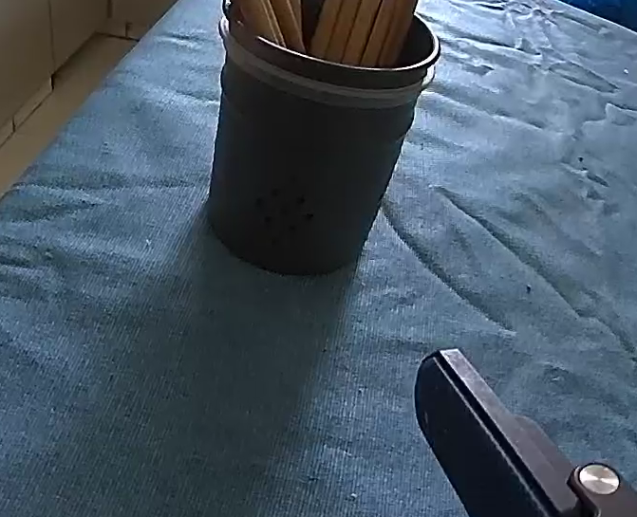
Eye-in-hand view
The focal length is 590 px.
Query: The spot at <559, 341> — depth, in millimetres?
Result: 252 millimetres.
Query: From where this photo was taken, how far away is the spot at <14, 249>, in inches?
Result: 8.3 inches.
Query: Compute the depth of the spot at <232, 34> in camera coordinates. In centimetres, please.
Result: 18.2 centimetres.
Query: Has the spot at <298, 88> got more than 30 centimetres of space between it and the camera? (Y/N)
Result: N.
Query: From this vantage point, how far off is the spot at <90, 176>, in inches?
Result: 9.8 inches.
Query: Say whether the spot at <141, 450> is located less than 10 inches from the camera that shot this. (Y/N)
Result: Y.
